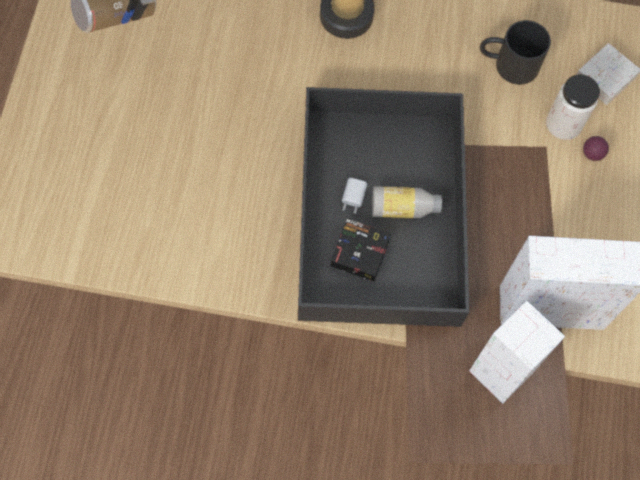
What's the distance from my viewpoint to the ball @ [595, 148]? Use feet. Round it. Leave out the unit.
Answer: 6
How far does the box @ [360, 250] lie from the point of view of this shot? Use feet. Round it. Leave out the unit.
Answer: 5
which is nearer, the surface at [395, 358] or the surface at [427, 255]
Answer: surface at [427, 255]
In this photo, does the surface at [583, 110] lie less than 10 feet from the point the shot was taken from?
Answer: yep
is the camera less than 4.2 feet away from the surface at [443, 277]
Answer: nope
